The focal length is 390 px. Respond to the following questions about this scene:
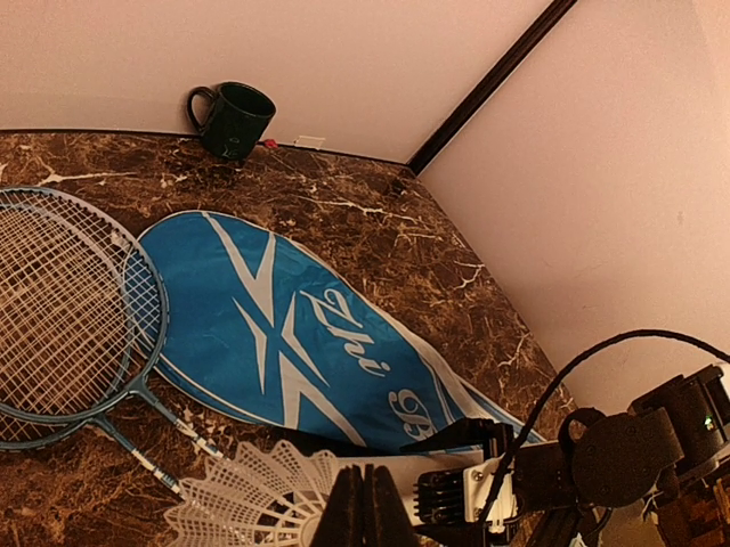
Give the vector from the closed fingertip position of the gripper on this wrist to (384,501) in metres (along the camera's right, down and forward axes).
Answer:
(0.004, -0.006, -0.019)

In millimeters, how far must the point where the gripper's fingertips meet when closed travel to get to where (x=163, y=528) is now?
229

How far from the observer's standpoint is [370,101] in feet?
2.285

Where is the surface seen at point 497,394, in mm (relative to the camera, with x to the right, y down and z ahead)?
(217, 182, 551)

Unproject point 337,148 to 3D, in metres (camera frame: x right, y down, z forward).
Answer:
(-0.037, -0.256, 0.766)

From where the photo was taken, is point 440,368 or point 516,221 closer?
point 440,368

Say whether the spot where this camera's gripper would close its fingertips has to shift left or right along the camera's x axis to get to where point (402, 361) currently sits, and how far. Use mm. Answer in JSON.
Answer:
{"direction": "right", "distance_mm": 50}

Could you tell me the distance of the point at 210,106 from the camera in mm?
490

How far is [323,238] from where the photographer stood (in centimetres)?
54.0

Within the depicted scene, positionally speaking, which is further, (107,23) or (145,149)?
(145,149)

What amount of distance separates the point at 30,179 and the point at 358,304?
0.403 m

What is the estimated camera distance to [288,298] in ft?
1.352

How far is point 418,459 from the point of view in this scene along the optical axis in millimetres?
301

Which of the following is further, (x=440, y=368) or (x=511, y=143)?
(x=511, y=143)

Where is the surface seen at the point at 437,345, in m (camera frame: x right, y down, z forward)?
(0.116, 0.099, 0.539)

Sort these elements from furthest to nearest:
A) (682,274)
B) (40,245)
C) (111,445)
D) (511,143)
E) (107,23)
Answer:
1. (511,143)
2. (682,274)
3. (107,23)
4. (40,245)
5. (111,445)

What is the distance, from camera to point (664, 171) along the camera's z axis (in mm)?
587

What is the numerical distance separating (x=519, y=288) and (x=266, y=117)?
653mm

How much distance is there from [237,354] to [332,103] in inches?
19.44

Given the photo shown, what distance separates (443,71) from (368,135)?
0.687ft

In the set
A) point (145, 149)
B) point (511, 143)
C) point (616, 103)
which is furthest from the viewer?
point (511, 143)

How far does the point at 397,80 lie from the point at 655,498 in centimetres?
106.0

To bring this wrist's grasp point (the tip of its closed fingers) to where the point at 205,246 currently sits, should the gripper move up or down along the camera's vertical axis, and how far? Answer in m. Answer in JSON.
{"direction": "up", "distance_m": 0.083}

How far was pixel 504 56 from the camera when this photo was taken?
0.760 meters

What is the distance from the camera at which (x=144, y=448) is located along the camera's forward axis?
0.250 meters

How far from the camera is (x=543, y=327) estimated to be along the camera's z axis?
2.643ft

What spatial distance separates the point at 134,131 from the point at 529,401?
743 mm
